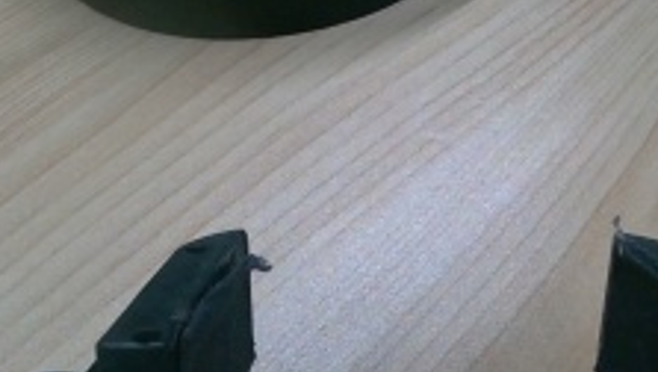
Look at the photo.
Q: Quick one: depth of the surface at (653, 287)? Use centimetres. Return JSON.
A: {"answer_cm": 7.8}
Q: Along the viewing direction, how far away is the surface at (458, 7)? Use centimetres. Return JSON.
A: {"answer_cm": 18.9}
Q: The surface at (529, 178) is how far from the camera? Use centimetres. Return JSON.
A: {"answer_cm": 14.9}
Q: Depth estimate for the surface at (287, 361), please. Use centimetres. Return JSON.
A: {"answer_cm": 12.6}
